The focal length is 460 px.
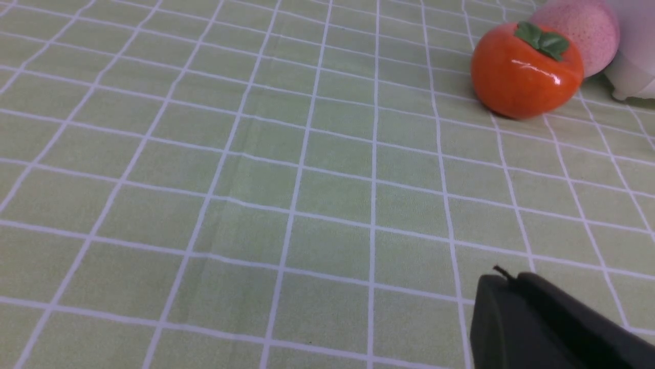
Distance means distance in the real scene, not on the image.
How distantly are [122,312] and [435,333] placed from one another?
15.1 cm

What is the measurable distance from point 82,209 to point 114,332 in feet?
0.245

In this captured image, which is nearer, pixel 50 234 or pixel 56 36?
pixel 50 234

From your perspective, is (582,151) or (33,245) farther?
(582,151)

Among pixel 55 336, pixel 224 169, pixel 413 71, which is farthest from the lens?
pixel 413 71

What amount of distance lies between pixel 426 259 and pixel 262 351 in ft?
0.365

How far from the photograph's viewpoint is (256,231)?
0.257 meters

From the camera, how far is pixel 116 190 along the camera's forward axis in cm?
25.5

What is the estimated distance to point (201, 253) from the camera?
0.784 feet

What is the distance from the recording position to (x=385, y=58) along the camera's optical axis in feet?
1.320

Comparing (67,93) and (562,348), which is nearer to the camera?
(562,348)

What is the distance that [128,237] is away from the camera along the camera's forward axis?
236 mm

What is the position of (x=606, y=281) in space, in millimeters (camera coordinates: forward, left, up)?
(282, -167, -55)

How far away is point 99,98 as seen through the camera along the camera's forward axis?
12.06 inches

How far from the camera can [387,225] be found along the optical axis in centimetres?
28.3

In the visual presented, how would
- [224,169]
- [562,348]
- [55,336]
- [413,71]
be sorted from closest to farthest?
1. [562,348]
2. [55,336]
3. [224,169]
4. [413,71]

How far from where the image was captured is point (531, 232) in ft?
0.992

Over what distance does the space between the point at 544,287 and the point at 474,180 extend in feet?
0.759

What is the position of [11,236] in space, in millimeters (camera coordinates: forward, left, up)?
(223, 153, -22)

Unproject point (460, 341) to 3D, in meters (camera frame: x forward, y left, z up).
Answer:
(0.237, -0.066, -0.077)

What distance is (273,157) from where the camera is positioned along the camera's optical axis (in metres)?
0.303

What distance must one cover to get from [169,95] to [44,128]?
0.263ft

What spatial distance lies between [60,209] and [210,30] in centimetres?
21.2
